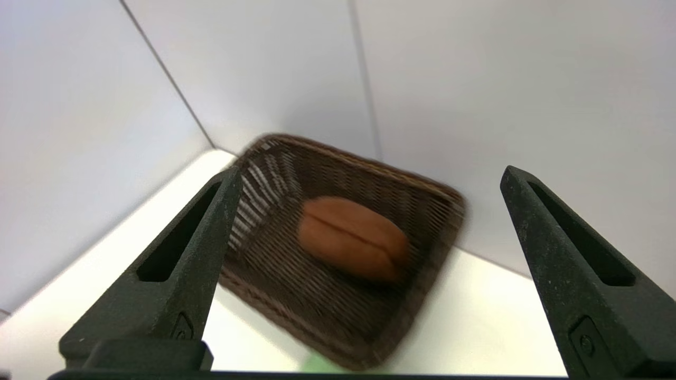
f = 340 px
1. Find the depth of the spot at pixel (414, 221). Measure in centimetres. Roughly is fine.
39 centimetres.
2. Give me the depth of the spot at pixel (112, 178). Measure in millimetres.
552 millimetres.
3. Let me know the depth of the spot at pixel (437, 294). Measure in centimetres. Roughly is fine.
39 centimetres.
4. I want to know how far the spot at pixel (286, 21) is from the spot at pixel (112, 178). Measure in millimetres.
420 millimetres.
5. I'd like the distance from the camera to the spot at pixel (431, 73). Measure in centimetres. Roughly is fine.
27 centimetres.
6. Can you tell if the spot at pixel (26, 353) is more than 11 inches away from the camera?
Yep.
